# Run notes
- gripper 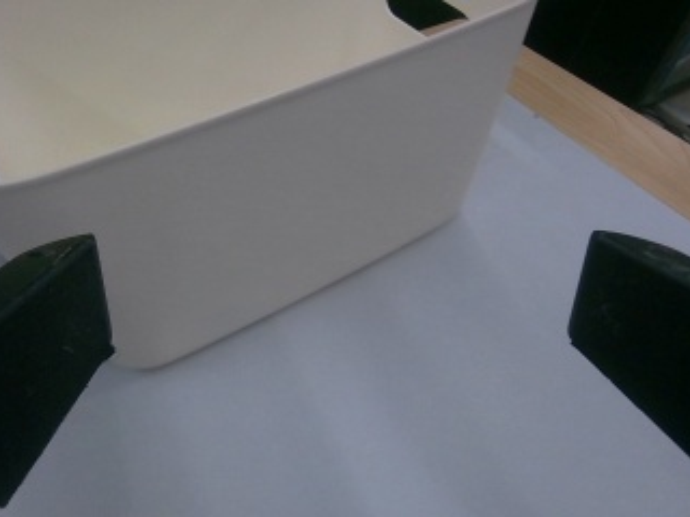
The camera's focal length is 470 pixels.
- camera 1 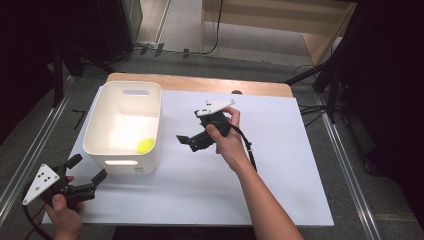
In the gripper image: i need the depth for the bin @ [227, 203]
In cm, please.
17.3
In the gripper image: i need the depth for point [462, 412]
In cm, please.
23.9
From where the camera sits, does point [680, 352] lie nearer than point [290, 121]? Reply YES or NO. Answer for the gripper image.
YES
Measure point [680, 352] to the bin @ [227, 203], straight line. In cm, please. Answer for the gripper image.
14.0
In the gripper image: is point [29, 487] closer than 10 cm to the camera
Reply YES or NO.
NO
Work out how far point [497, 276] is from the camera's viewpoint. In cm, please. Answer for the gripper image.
29.2
